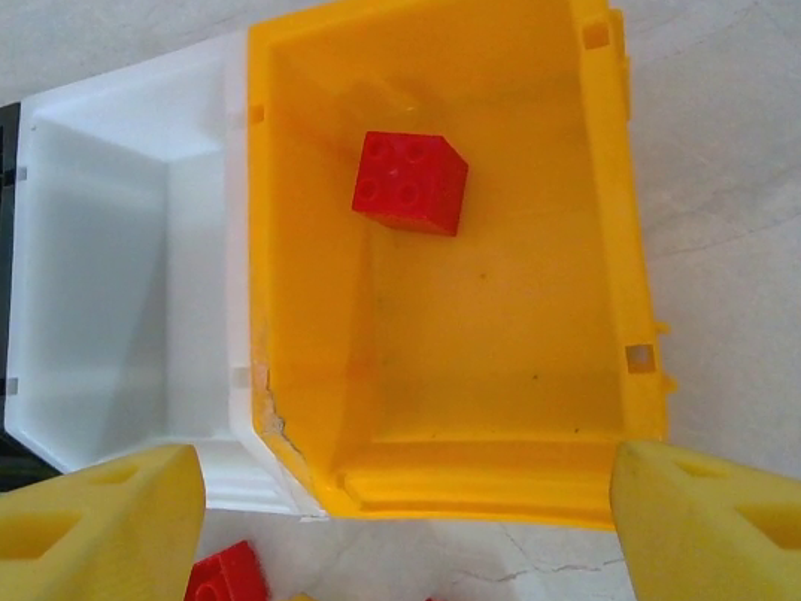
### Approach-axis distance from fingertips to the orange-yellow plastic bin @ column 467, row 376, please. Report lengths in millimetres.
The orange-yellow plastic bin @ column 467, row 376: 125 mm.

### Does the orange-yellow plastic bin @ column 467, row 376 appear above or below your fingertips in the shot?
The orange-yellow plastic bin @ column 467, row 376 appears above the fingertips in the shot.

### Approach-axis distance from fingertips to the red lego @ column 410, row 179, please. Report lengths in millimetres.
The red lego @ column 410, row 179: 141 mm.

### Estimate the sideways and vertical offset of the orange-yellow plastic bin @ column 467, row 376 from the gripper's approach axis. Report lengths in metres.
The alignment correction needed for the orange-yellow plastic bin @ column 467, row 376 in gripper coordinates is 0.027 m to the right and 0.079 m down.

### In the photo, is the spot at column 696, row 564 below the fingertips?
Yes.

